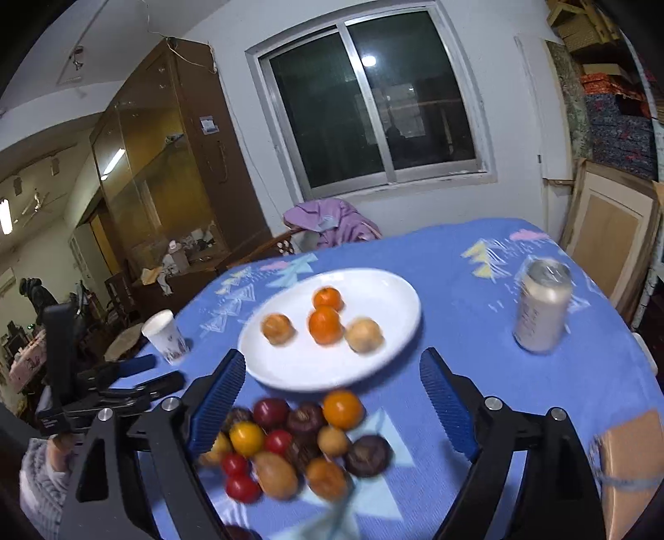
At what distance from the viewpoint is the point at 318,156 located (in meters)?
1.442

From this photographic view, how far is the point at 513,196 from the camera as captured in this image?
1066 mm

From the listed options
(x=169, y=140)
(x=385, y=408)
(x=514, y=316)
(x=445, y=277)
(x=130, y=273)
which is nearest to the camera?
(x=385, y=408)

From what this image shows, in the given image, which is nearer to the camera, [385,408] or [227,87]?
[385,408]

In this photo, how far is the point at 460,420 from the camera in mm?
70

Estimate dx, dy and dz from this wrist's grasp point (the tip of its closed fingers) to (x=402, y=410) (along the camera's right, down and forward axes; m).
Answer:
(0.068, 0.090, 0.097)

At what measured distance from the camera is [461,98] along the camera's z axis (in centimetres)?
98.7

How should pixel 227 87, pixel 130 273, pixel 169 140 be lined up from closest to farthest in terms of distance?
pixel 169 140 → pixel 227 87 → pixel 130 273

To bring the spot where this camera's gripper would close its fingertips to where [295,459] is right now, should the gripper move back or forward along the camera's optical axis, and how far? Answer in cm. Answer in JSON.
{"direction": "forward", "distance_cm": 4.9}

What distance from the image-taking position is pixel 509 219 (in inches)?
18.70

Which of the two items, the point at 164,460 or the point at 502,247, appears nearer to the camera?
the point at 164,460

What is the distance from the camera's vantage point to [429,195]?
1.231m

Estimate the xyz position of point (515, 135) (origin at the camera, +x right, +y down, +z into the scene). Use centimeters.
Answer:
(92.8, -75.8, 89.5)

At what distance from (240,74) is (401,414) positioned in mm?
1749

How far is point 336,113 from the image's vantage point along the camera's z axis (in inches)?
49.70

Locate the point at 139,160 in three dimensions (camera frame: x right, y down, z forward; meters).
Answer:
(-1.216, -0.770, 1.111)

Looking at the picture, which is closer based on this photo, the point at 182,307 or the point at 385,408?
the point at 385,408

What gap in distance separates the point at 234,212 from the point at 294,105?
30.43 inches

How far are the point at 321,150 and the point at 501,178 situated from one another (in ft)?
3.470

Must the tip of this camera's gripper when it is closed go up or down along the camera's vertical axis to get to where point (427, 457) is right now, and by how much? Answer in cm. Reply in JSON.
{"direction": "down", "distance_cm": 11.4}

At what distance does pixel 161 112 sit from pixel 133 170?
1.549ft

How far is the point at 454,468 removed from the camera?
0.505 feet

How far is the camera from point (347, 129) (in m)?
1.300

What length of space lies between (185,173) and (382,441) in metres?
1.427

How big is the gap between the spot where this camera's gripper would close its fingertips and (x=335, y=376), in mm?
170

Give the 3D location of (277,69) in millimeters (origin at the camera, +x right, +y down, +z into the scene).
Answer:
(-357, -1352, 1172)

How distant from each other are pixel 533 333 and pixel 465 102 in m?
1.367
